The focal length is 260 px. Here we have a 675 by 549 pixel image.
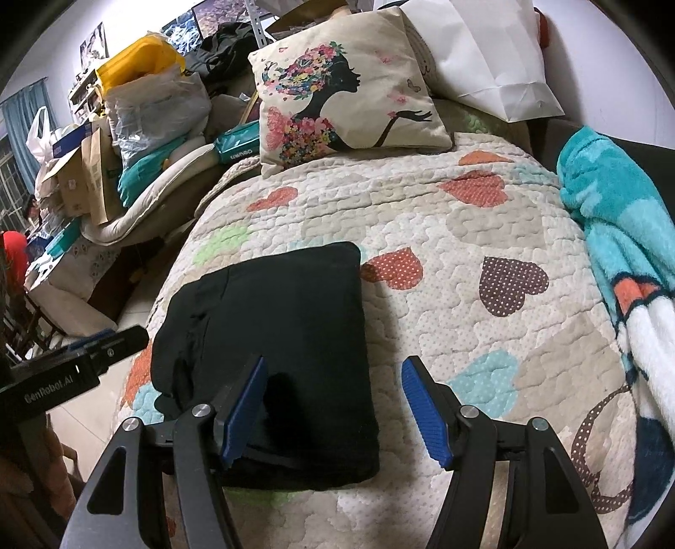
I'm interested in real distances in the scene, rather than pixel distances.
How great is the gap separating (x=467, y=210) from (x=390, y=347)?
20.1cm

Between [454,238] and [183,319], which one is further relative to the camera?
[454,238]

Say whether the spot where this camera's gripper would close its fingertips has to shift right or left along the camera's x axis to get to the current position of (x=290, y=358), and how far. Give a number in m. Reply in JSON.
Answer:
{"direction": "left", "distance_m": 0.027}

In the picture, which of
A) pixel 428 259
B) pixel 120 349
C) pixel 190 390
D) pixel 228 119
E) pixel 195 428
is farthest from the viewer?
pixel 228 119

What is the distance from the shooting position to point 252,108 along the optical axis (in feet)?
2.223

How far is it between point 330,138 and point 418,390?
0.447 metres

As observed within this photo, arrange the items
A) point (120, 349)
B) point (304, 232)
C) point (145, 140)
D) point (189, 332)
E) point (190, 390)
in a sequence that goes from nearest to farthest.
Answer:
1. point (120, 349)
2. point (190, 390)
3. point (189, 332)
4. point (304, 232)
5. point (145, 140)

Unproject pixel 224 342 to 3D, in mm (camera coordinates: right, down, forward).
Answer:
(-76, 35, 166)

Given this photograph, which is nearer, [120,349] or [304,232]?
[120,349]

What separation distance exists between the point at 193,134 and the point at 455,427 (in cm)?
94.8

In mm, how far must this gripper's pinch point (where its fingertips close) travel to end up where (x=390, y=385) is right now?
73

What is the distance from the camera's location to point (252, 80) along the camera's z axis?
2.411 ft

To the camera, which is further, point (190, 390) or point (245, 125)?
point (245, 125)

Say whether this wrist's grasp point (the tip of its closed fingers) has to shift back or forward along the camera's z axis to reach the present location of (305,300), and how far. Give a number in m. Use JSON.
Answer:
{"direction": "forward", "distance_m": 0.048}

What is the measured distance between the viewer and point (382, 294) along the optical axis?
239 mm

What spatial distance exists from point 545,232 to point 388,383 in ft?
0.799

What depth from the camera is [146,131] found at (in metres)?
0.515

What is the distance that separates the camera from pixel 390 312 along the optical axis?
225 mm

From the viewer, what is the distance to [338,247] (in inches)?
8.92

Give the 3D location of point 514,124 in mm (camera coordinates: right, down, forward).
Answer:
(376, -348, 358)

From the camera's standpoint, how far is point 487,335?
0.593 feet

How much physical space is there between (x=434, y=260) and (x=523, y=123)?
1.456ft

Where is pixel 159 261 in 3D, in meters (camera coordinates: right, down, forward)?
(-0.922, -0.156, 1.139)

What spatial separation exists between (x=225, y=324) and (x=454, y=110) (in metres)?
0.600

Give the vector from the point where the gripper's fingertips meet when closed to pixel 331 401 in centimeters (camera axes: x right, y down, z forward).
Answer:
(-0.2, 2.4, 0.3)

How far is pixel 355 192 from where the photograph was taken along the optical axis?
0.347m

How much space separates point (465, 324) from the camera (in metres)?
0.195
